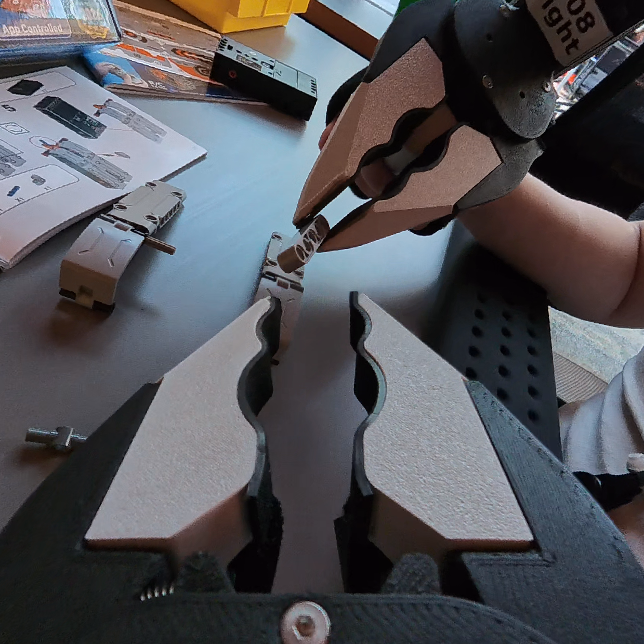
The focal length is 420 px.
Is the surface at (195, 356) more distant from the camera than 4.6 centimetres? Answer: Yep
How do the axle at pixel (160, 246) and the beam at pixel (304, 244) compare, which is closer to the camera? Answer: The beam.
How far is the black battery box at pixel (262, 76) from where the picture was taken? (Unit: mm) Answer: 417 millimetres or so.
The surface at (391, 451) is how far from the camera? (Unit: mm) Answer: 77 millimetres or so.
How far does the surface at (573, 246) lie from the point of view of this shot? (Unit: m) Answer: The depth is 0.345 metres.
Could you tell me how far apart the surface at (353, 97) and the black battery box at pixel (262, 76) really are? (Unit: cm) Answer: approx 29.5 centimetres
